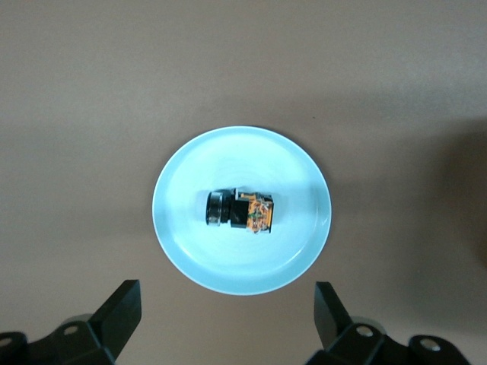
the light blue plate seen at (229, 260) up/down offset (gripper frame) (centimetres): down 3.8
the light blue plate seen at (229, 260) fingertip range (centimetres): 17.4
